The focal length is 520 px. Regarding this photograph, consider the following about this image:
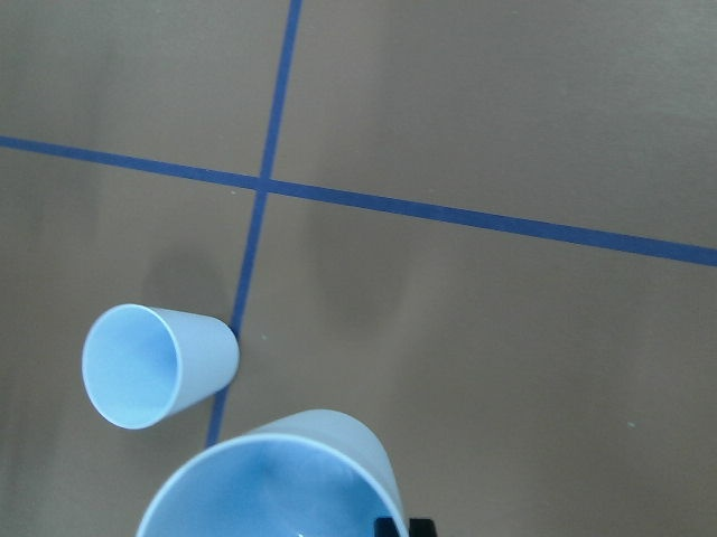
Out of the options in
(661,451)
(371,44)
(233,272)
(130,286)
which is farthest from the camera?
(130,286)

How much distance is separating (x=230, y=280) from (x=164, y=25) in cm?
22.7

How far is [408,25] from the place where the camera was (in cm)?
36.4

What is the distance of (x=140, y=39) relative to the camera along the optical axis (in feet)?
1.454

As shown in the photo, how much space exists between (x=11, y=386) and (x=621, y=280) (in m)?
0.511

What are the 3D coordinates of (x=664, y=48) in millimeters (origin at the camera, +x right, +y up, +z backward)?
(185, 132, -310)

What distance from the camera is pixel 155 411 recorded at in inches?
13.72

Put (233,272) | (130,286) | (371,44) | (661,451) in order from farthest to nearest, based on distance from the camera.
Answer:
(130,286)
(233,272)
(371,44)
(661,451)

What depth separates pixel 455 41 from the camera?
352 mm

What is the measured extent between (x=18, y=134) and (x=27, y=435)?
27.8cm

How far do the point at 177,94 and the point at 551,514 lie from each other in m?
0.413

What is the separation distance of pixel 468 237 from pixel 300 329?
0.137 m

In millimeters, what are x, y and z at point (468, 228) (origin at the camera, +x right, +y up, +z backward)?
(73, 25, -342)

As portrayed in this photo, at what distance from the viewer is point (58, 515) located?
443 millimetres

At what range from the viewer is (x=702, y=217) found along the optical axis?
299 mm

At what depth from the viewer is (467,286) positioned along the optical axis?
340 mm

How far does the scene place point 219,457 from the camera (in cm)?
19.7

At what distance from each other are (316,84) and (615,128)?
0.681 feet

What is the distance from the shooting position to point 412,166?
357 mm

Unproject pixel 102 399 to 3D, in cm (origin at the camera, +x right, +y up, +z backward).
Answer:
(-16.6, -8.6, -33.4)

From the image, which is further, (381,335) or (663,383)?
(381,335)

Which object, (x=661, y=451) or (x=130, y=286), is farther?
(x=130, y=286)

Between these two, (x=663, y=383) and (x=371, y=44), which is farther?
(x=371, y=44)
